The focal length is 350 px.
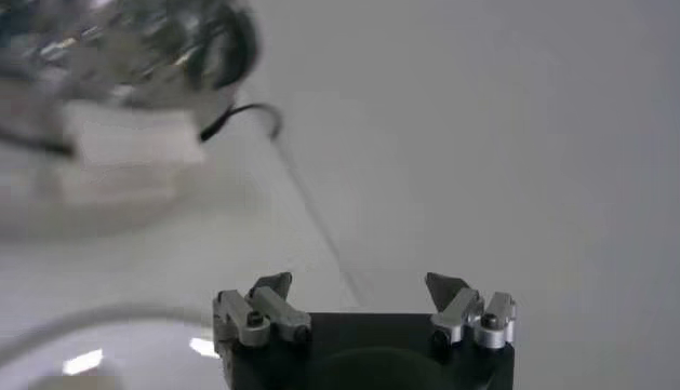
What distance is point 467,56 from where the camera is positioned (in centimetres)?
43.9

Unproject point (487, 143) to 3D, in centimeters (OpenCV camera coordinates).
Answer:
(17.8, -6.3, 42.6)

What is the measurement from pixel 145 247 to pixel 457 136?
1.282 feet

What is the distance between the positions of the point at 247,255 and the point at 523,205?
33.1 cm

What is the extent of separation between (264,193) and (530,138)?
1.110 ft

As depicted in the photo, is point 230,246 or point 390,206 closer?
point 230,246

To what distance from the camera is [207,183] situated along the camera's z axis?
1.478 feet

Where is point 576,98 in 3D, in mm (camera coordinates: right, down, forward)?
(238, -97, 351)

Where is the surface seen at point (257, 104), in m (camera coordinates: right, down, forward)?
(-0.128, -0.142, 0.555)

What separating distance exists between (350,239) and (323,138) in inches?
6.46

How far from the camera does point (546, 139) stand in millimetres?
375

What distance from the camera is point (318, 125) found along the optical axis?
564 mm

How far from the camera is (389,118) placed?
0.541 m

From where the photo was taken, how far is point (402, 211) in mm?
530

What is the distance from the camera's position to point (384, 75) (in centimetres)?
52.7

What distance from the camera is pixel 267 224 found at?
1.555ft

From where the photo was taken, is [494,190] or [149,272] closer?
[149,272]

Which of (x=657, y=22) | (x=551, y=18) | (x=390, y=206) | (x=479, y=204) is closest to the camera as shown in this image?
(x=657, y=22)

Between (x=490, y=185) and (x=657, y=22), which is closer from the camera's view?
(x=657, y=22)

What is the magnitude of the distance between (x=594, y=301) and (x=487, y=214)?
5.46 inches

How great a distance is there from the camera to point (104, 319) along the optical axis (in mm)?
324

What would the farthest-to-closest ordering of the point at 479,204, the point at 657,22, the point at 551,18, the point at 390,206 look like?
the point at 390,206
the point at 479,204
the point at 551,18
the point at 657,22

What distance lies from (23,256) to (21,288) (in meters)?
0.030
